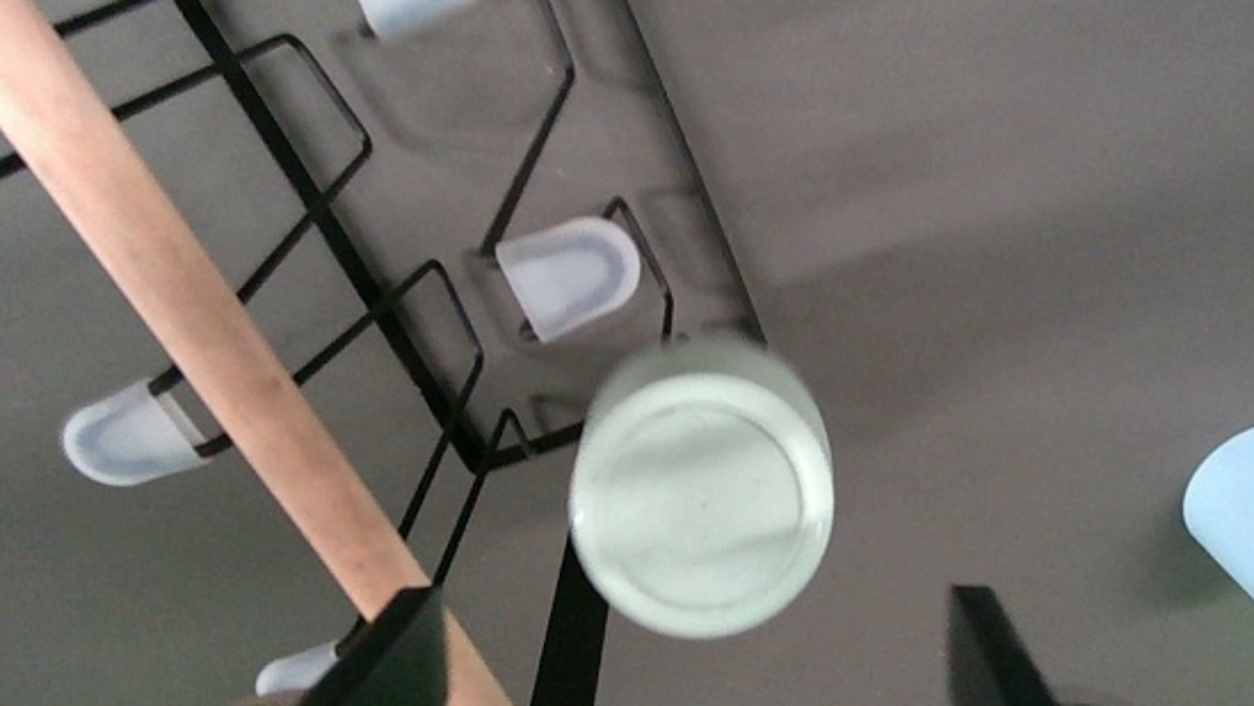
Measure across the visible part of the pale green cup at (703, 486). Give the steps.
True span ≈ 5.6 cm
Endpoints: (569, 486), (832, 486)
Span in pixels = 832 - 569 = 263 px
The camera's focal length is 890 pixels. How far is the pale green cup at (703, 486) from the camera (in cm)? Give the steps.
Distance = focal length × true span / span in pixels = 890 × 5.6 / 263 = 19.0 cm
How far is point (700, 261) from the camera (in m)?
0.34
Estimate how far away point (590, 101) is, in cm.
30.7
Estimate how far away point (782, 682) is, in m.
0.44
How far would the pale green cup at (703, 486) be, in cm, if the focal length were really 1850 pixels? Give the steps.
Distance = focal length × true span / span in pixels = 1850 × 5.6 / 263 = 39.4 cm
